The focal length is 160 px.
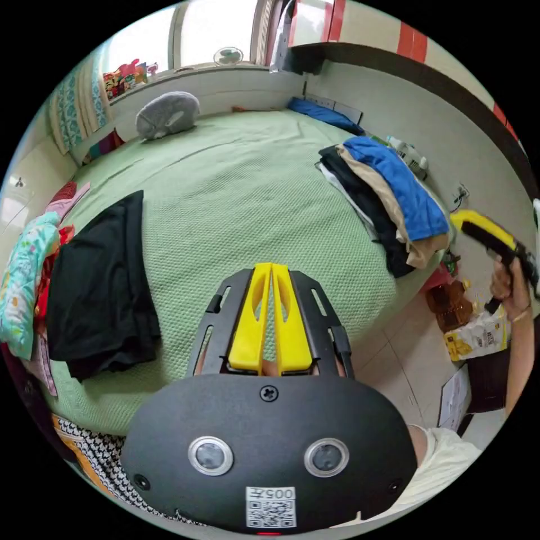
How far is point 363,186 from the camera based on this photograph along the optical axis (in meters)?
0.372

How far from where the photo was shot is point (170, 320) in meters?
0.276

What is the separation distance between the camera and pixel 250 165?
0.500 m

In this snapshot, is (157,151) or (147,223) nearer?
(147,223)

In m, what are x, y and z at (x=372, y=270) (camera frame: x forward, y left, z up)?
(0.351, -0.252, 0.010)

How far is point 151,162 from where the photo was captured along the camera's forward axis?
1.744 ft

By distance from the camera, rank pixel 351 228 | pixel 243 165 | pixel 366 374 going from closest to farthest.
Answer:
pixel 351 228 → pixel 243 165 → pixel 366 374

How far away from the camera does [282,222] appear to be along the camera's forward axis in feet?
1.294

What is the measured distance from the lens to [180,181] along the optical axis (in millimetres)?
438

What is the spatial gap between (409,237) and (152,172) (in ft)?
3.059

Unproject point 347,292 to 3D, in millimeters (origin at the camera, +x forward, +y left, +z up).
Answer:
(328, -169, -42)

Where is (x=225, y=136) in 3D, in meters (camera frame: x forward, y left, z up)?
(0.686, 0.266, 0.797)

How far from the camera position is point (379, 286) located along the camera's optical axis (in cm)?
34.0

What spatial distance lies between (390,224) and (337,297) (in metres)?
0.246

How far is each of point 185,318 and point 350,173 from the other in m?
0.588

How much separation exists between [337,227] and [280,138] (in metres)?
0.658

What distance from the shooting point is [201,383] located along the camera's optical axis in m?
0.048

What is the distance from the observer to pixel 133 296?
0.230m

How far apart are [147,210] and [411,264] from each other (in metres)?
0.762

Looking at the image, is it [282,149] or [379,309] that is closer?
[379,309]

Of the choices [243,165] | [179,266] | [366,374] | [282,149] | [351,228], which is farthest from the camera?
[366,374]

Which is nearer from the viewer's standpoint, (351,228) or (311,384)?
(311,384)

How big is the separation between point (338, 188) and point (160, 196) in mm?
585
